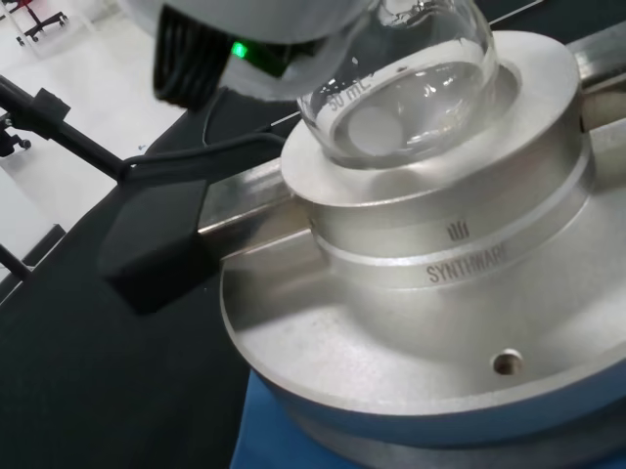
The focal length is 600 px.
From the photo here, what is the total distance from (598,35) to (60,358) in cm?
32.5

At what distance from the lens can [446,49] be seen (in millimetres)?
128

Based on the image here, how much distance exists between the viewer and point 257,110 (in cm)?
52.7

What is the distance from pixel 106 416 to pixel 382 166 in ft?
0.741

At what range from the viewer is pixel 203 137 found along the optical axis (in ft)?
1.733

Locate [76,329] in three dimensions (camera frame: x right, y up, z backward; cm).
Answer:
(-14.7, -5.8, -37.1)

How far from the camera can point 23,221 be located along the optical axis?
7.406 ft

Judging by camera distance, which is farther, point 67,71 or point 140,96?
point 67,71

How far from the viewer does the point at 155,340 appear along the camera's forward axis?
329 mm

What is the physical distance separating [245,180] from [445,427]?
0.091 meters

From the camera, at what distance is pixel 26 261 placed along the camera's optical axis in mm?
2189

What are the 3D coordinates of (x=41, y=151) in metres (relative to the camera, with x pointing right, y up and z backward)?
(-1.460, 0.446, -3.214)

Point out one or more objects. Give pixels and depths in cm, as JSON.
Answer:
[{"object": "round-bottom flask", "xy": [396, 93], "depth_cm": 13.2}]

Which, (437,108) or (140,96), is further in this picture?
(140,96)

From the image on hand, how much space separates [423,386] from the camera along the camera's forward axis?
0.401 feet

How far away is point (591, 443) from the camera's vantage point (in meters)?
0.124

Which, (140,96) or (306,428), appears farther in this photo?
(140,96)

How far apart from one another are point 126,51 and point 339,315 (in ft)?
14.651
